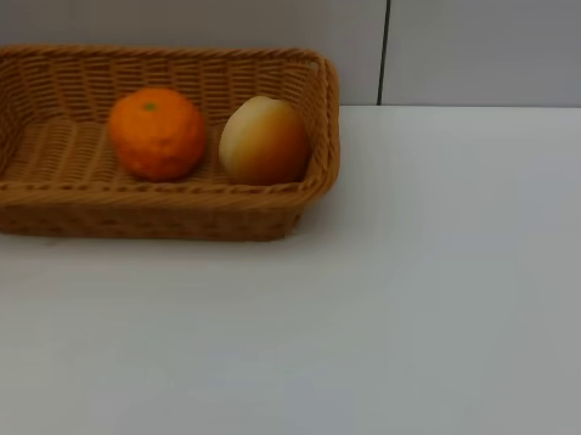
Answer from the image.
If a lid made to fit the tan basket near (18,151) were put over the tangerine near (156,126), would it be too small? no
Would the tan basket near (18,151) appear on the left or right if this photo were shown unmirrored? left
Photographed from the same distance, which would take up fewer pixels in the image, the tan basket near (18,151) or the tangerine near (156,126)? the tangerine
